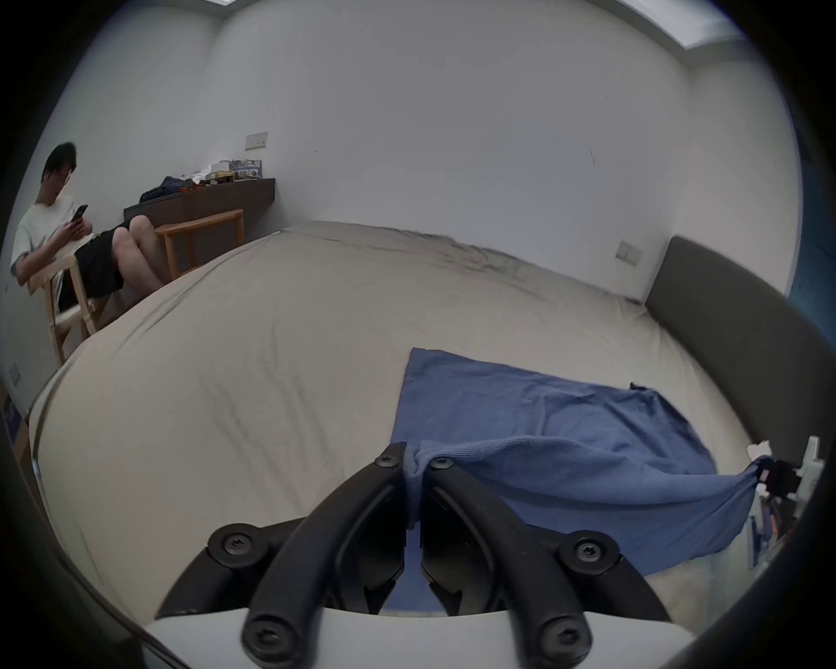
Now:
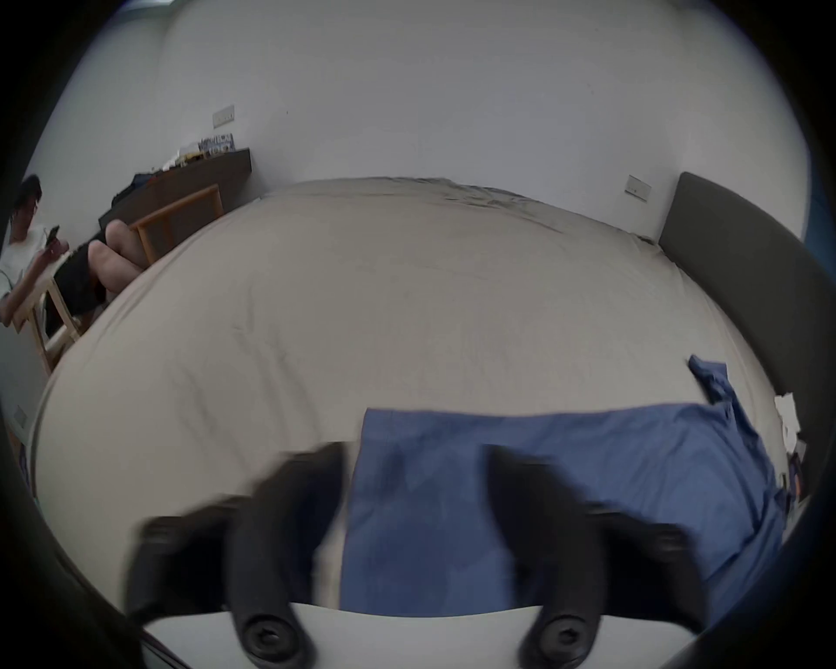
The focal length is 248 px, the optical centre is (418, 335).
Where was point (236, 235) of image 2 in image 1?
[259, 271]
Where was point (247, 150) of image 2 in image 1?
[273, 180]
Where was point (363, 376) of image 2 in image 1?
[359, 413]
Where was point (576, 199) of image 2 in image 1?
[568, 263]
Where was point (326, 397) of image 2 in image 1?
[332, 424]
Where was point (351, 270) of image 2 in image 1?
[356, 327]
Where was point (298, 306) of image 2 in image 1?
[313, 352]
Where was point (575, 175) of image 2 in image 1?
[569, 240]
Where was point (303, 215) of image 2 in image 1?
[319, 263]
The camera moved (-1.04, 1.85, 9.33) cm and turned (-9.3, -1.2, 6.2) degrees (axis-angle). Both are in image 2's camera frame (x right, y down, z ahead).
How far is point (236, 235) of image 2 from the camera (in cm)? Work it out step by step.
Same point in image 1: (259, 271)
Lens distortion: too large to triangulate
Depth by eye ≈ 45.1 cm
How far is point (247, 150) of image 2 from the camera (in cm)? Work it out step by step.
Same point in image 1: (273, 180)
Lens distortion: too large to triangulate
Depth by eye ≈ 83.4 cm
